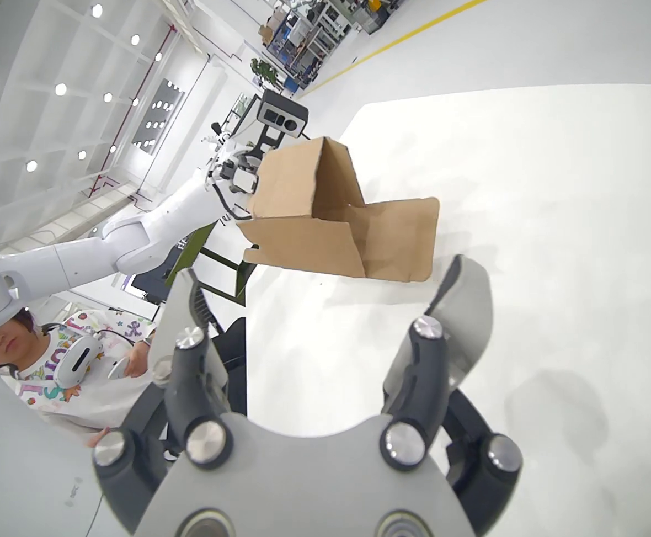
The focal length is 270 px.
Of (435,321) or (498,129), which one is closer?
(435,321)

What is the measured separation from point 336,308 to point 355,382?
12.0 centimetres

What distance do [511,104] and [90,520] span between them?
0.74m

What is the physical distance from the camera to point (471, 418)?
7.9cm

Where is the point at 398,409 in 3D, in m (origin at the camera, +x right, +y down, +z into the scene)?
(0.018, 0.036, 0.067)

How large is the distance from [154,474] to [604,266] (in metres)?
0.26

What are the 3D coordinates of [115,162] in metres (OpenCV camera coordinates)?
(-4.753, -2.394, 5.529)

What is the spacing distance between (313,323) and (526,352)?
0.972 ft

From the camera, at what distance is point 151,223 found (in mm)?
501

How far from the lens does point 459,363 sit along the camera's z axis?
7.9 centimetres

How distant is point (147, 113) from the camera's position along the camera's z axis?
5280mm

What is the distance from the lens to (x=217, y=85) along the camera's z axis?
16.692ft

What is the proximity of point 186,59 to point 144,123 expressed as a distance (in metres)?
1.63

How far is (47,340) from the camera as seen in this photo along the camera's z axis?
0.70 meters

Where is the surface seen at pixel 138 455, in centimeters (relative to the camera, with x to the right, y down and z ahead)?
(-4.7, 4.7, 6.3)

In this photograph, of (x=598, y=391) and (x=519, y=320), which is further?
(x=519, y=320)

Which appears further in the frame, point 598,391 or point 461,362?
point 598,391

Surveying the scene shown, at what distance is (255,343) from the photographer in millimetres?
571

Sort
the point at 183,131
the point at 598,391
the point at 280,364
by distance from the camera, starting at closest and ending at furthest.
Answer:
the point at 598,391
the point at 280,364
the point at 183,131

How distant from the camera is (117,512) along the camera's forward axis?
0.05 metres

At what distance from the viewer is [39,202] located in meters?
4.37

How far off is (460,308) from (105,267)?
643mm

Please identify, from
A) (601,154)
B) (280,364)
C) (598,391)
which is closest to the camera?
(598,391)
